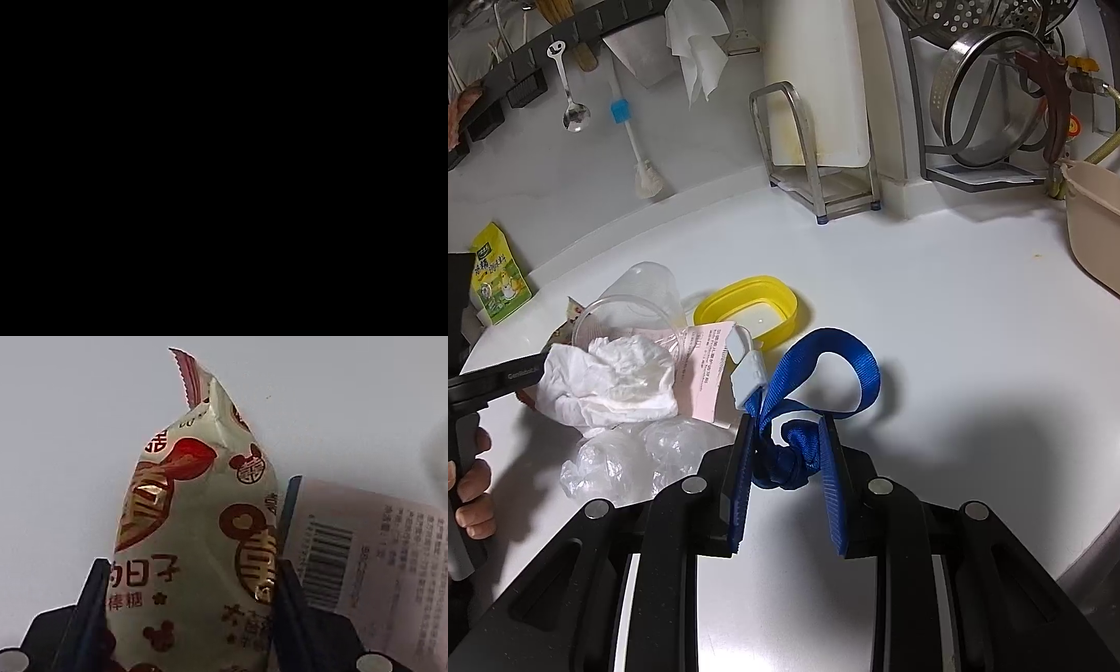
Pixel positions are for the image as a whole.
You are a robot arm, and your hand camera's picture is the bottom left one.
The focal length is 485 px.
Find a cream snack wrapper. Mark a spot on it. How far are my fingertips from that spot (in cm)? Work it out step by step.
Where the fingertips would meet: pixel (191, 577), depth ≈ 13.1 cm
Cream snack wrapper: pixel (192, 522), depth ≈ 11.2 cm
Forward = object depth - fingertip depth = 11.2 - 13.1 = -1.9 cm
Right of the fingertips ≈ 0.0 cm
Down from the fingertips ≈ -1.8 cm
Distance = sqrt(forward^2 + right^2 + down^2) = sqrt((-1.9)^2 + 0.0^2 + (-1.8)^2) = 2.6 cm
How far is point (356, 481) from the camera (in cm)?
16.3
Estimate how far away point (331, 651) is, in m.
0.083
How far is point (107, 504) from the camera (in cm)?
15.2
